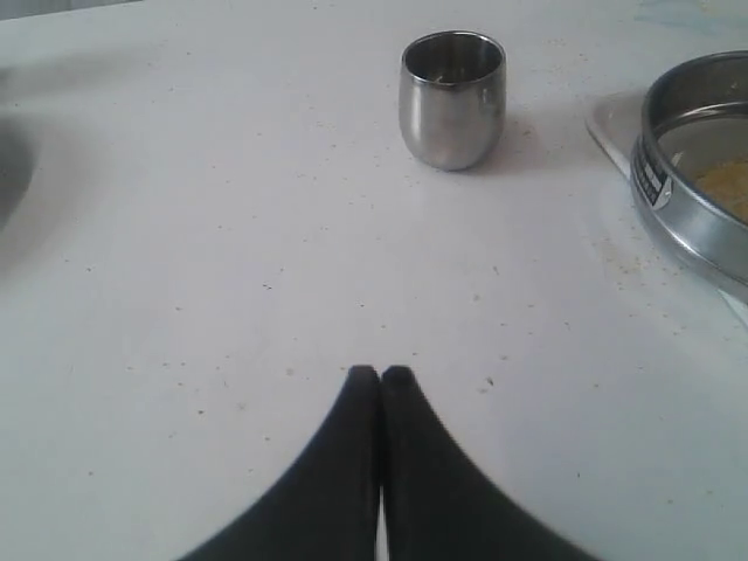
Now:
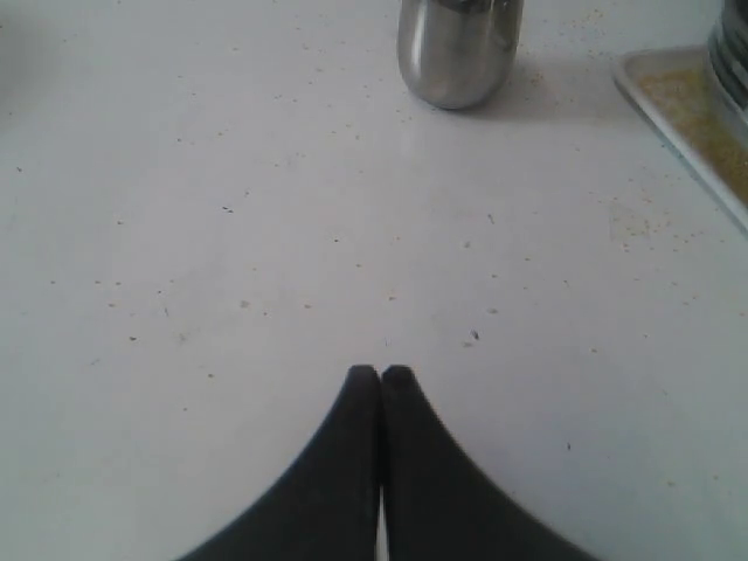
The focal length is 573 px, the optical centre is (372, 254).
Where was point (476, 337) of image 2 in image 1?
[491, 383]
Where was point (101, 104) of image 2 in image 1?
[150, 201]
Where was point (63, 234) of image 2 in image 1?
[133, 324]
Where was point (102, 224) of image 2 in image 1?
[163, 312]
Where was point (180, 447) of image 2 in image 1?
[249, 503]
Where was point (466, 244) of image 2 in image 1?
[476, 297]
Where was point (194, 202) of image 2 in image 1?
[238, 283]
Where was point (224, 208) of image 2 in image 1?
[264, 286]
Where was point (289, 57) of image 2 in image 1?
[306, 137]
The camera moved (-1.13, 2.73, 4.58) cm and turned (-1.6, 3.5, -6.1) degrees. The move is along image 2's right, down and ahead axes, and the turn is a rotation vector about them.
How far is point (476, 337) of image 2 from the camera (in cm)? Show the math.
Same point in image 1: (491, 383)
Lens distortion: small
Without the rotation = (491, 383) rotated by (1.6, -3.5, 6.1) degrees = (441, 375)
Disparity in y = 375 - 337 = 38 px
Pixels from centre = 375 - 254 = 121 px
Depth = (focal length × move down - pixels from centre × move ahead) / disparity = (573 × 2.73 - 121 × 4.58) / 38 = (1564.29 - 554.18) / 38 = 1010.11 / 38 = 26.6 cm
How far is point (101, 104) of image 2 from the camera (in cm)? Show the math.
Same point in image 1: (150, 201)
Lens distortion: small
Without the rotation = (150, 201) rotated by (1.6, -3.5, 6.1) degrees = (116, 157)
Disparity in y = 157 - 104 = 53 px
Pixels from centre = 157 - 254 = -97 px
Depth = (focal length × move down - pixels from centre × move ahead) / disparity = (573 × 2.73 - (-97) × 4.58) / 53 = (1564.29 - (-444.26)) / 53 = 2008.55 / 53 = 37.9 cm
